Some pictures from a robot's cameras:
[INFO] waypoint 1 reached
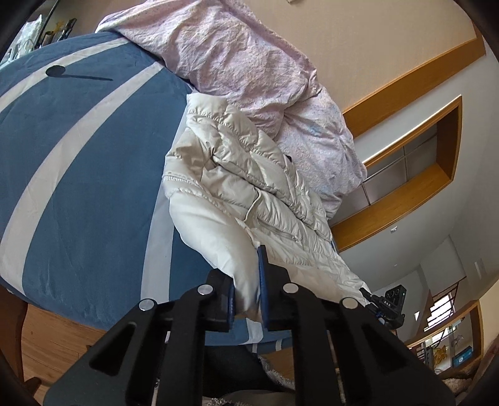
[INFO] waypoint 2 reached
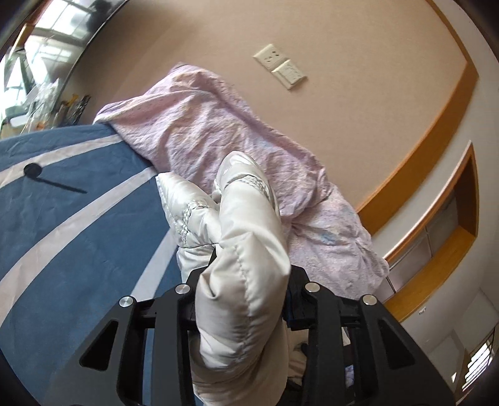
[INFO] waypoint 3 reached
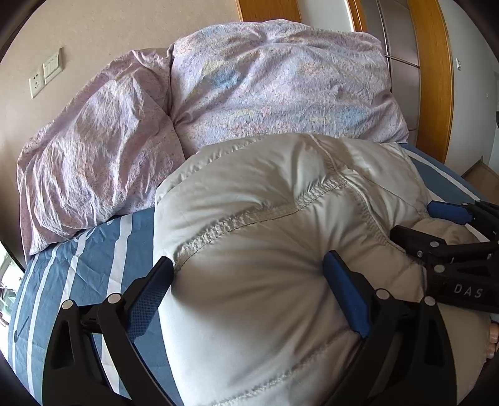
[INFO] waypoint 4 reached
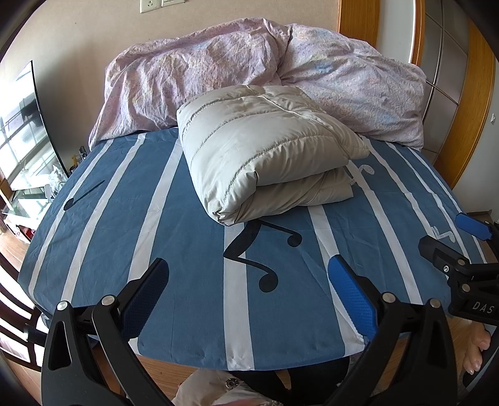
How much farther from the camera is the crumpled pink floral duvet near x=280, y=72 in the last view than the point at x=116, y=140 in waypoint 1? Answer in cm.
29.7 centimeters
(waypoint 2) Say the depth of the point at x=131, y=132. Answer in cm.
38.2 centimeters
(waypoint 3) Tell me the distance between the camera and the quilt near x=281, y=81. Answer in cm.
29.9 centimeters
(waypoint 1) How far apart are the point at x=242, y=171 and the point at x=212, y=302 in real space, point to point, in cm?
24.3 centimeters
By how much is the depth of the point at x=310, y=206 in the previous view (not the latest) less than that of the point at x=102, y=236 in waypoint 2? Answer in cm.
7.9 centimeters
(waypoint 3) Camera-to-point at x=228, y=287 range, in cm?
9.4 centimeters
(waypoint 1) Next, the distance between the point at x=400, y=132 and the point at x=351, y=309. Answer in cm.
114.4 centimeters
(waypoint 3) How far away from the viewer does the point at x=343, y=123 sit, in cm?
32.0 centimeters
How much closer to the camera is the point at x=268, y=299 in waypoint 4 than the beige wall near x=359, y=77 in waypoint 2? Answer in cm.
30.6 centimeters
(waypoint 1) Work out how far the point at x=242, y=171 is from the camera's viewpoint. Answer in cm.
29.8 centimeters
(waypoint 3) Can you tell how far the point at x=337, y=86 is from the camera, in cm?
29.5 centimeters
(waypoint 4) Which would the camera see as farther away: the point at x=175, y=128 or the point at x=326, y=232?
The point at x=175, y=128
